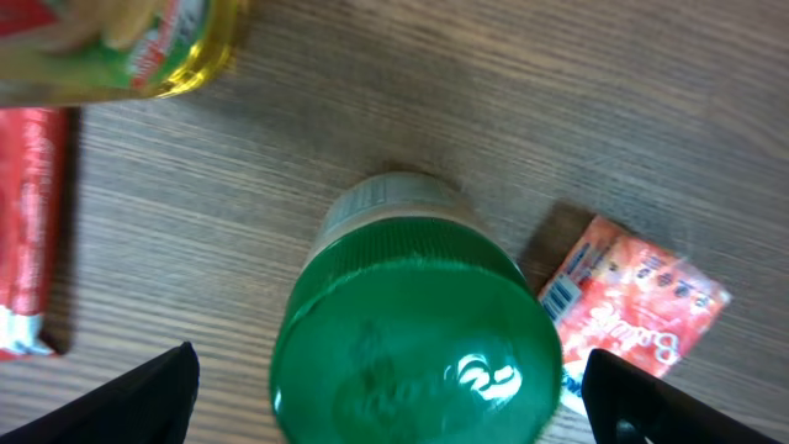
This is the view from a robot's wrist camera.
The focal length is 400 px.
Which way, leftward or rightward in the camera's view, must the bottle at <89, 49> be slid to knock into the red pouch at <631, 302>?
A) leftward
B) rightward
B
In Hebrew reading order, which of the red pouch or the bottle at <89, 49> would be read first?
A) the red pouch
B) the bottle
A
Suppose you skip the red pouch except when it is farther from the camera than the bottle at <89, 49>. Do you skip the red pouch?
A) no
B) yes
A
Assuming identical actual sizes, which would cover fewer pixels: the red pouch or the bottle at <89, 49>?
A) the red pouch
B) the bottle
A
